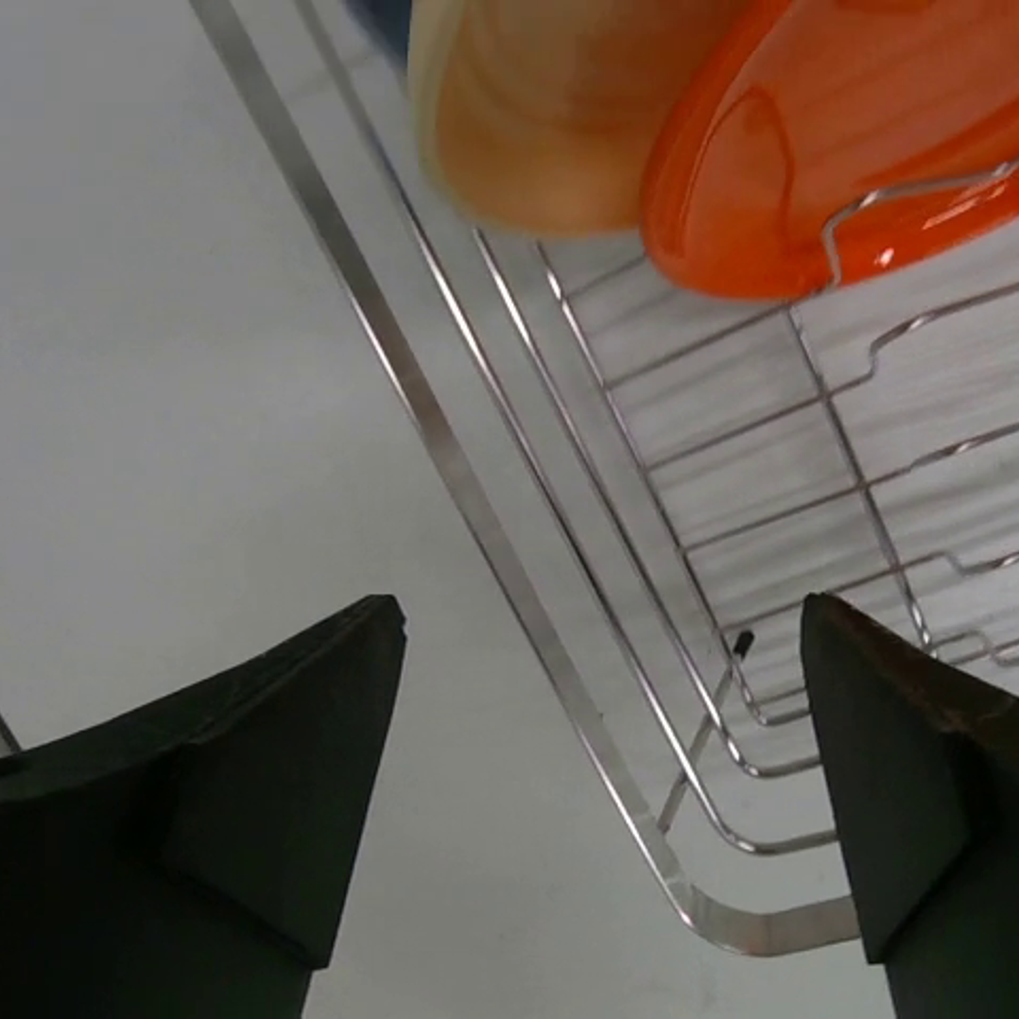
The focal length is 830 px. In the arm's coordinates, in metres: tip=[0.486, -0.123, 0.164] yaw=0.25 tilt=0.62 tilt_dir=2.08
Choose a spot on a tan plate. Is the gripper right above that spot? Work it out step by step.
Tan plate: pixel (516, 130)
Going straight down, the gripper lands at: (688, 448)
Offset right in the image ≈ -0.018 m
Offset up in the image ≈ 0.083 m
Image right, in the arm's axes = (cos(yaw), sin(yaw)) = (cos(0.25), sin(0.25)) = (0.969, 0.247)
Image up, in the arm's axes = (-sin(yaw), cos(yaw)) = (-0.247, 0.969)
Move = offset right × image right + offset up × image up = -0.018 × (0.969, 0.247) + 0.083 × (-0.247, 0.969) = (-0.038, 0.076) m
Target = tip + move = (0.486, -0.123) + (-0.038, 0.076) = (0.448, -0.047) m
Length of the move = √((-0.038)² + 0.076²) = 0.085 m
Lined up (within 0.02 m)? 0.085 ≥ 0.02, so no
